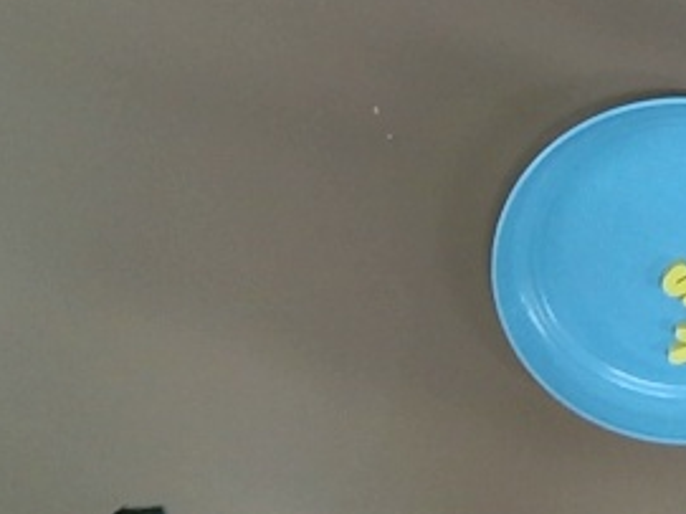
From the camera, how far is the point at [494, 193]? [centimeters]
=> 52.2cm
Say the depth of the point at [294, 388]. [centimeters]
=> 61.8cm
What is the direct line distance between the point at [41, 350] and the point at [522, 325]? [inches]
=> 12.2in
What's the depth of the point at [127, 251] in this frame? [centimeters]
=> 61.0cm
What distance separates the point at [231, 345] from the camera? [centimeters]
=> 61.7cm
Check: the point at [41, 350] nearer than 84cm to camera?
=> yes
